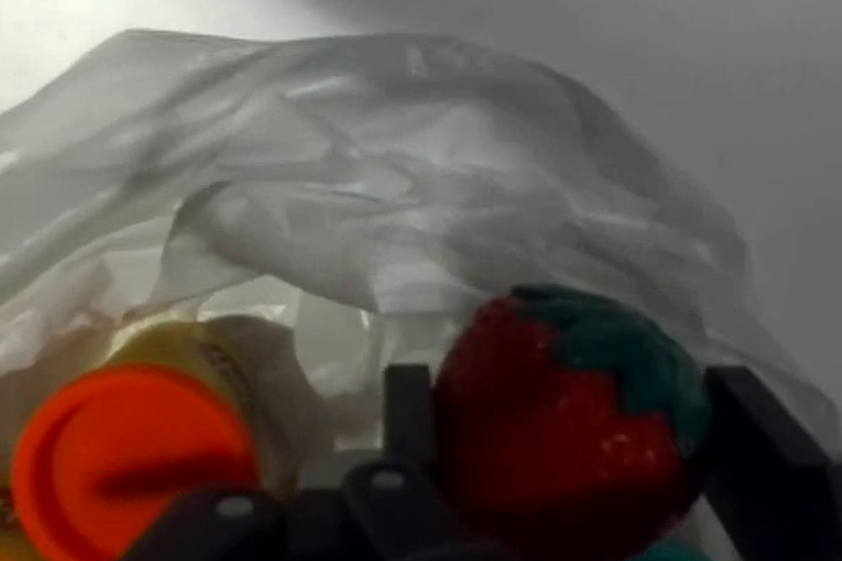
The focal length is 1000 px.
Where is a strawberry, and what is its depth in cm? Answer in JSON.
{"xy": [569, 395], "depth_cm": 14.7}
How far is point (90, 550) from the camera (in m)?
0.22
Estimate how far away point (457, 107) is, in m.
0.18
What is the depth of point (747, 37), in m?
0.24
